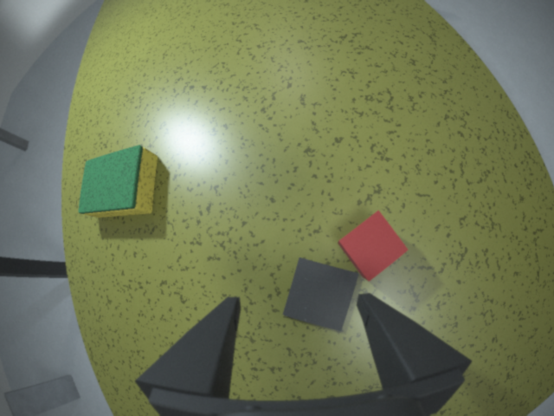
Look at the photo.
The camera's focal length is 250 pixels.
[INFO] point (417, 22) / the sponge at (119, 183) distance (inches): 15.0
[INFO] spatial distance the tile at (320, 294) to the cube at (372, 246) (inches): 2.3
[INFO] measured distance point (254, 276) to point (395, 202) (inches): 5.0
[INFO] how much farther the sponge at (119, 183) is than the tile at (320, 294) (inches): 1.1
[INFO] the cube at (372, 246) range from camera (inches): 5.9
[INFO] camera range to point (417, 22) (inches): 8.3
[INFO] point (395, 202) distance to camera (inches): 7.2
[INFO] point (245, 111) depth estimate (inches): 9.0
